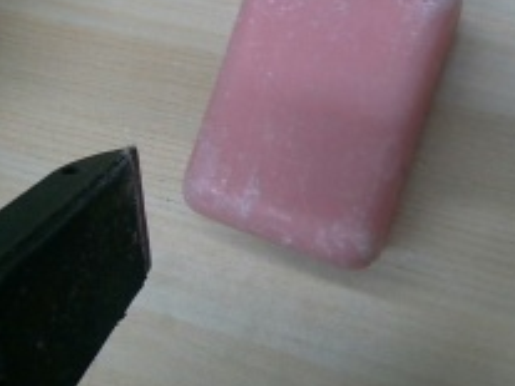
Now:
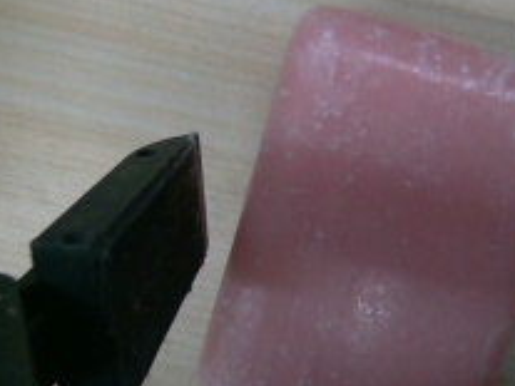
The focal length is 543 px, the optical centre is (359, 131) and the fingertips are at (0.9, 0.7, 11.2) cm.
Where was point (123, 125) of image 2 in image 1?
[148, 37]
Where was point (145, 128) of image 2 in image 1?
[164, 39]
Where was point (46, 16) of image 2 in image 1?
out of view
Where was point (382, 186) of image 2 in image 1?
[311, 40]
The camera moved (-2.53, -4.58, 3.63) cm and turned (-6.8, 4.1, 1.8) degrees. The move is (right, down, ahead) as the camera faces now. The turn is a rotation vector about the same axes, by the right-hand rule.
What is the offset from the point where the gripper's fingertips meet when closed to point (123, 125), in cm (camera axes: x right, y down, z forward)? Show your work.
Match in image 1: (148, 37)
Lens distortion: small
With the camera's turn undone = (148, 37) rotated by (6.8, -4.1, -1.8) degrees = (91, -27)
Parallax in y = -27 − 125 = -152 px
Pixels from centre = -27 − 131 = -158 px
Depth = (focal length × move down − pixels from centre × move ahead) ÷ parallax = (543 × (-4.58) − (-158) × 3.63) ÷ (-152) = (-2486.94 − (-573.54)) ÷ (-152) = -1913.4 ÷ (-152) = 12.6 cm
Right of the camera = (x − centre x) × depth ÷ focal length = (123 − 359) × 12.6 ÷ 543 = -5.5 cm
Down from the camera = (y − centre y) × depth ÷ focal length = (125 − 131) × 12.6 ÷ 543 = -0.1 cm
Offset = (right, down, depth) − fingertips = (-5.5, -0.1, 12.6) − (0.9, 0.7, 11.2) = (-6.4, -0.8, 1.4) cm
Would the fingertips close on that exact spot? no
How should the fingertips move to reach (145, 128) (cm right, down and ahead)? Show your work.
Match in image 1: (164, 39)
Lens distortion: small
With the camera's turn undone = (164, 39) rotated by (6.8, -4.1, -1.8) degrees = (109, -26)
Parallax in y = -26 − 128 = -154 px
Pixels from centre = -26 − 131 = -157 px
Depth = (focal length × move down − pixels from centre × move ahead) ÷ parallax = (543 × (-4.58) − (-157) × 3.63) ÷ (-154) = (-2486.94 − (-569.91)) ÷ (-154) = -1917.03 ÷ (-154) = 12.4 cm
Right of the camera = (x − centre x) × depth ÷ focal length = (145 − 359) × 12.4 ÷ 543 = -4.9 cm
Down from the camera = (y − centre y) × depth ÷ focal length = (128 − 131) × 12.4 ÷ 543 = -0.1 cm
Offset = (right, down, depth) − fingertips = (-4.9, -0.1, 12.4) − (0.9, 0.7, 11.2) = (-5.8, -0.8, 1.2) cm
Would the fingertips close on that exact spot? no
